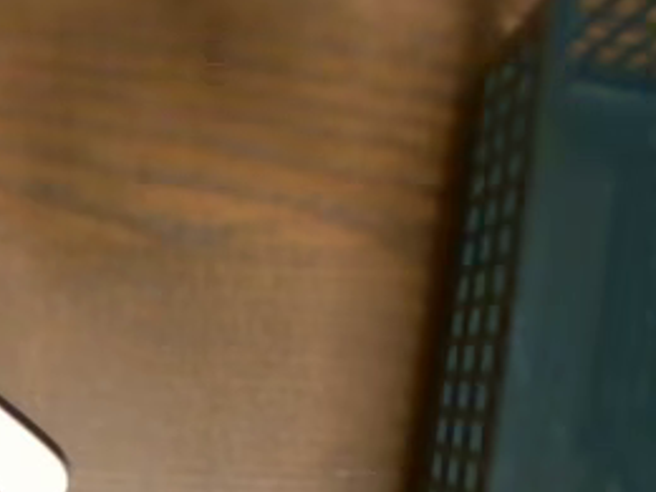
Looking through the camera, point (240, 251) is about 30 centimeters away.
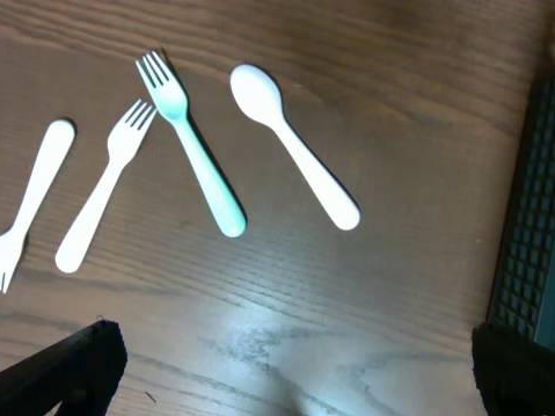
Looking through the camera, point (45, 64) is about 32 centimeters away.
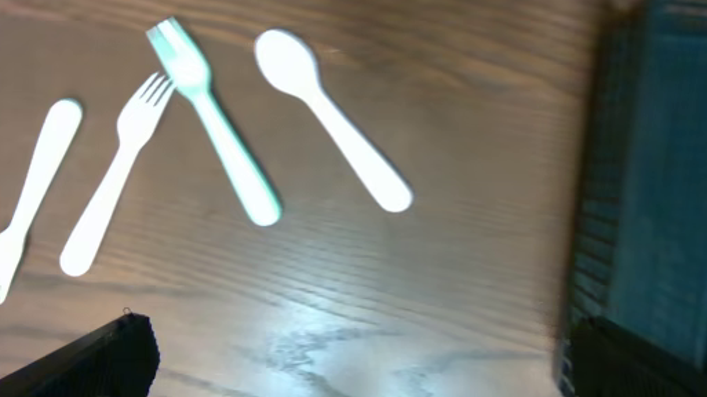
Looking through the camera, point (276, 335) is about 33 centimeters away.
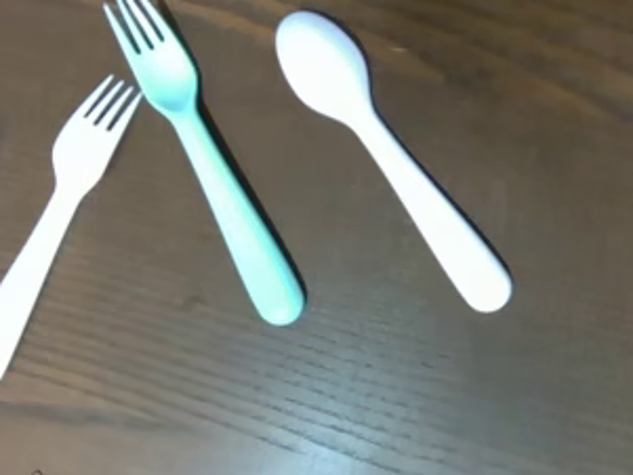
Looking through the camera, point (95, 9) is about 33 centimeters away.
